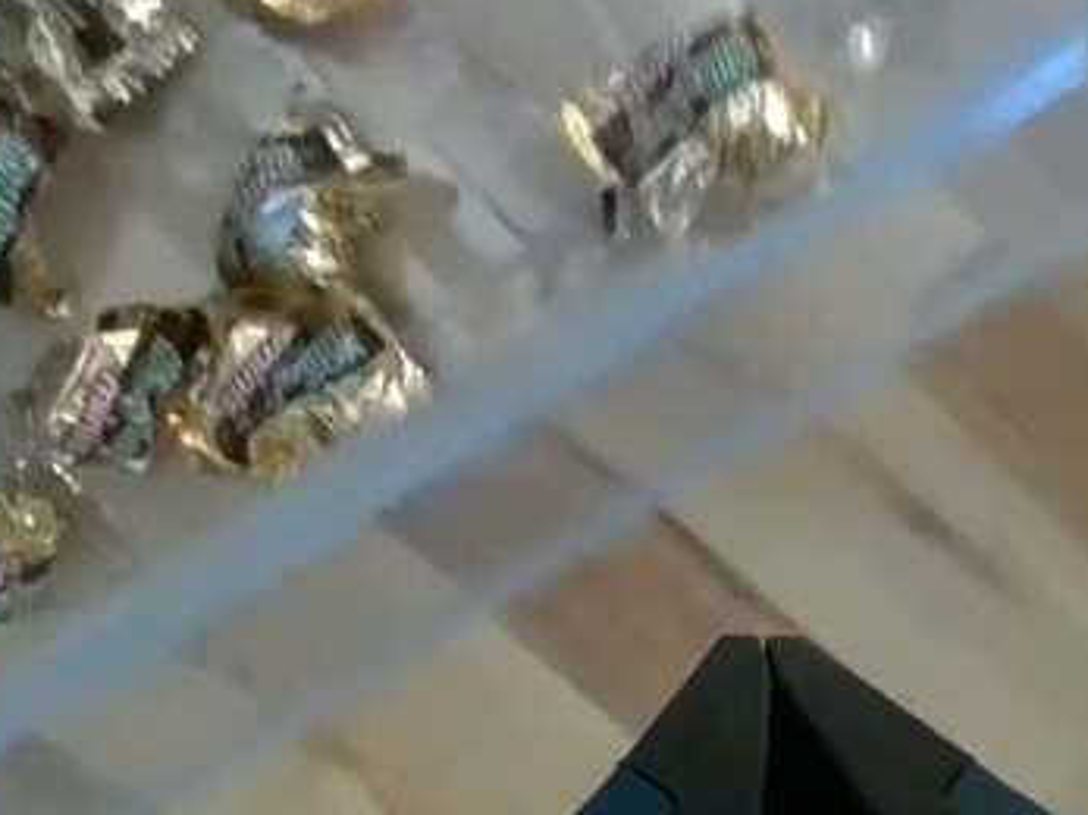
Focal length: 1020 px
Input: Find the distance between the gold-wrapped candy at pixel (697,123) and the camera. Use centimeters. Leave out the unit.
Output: 20.4
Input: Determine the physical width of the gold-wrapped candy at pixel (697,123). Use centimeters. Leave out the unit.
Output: 4.2
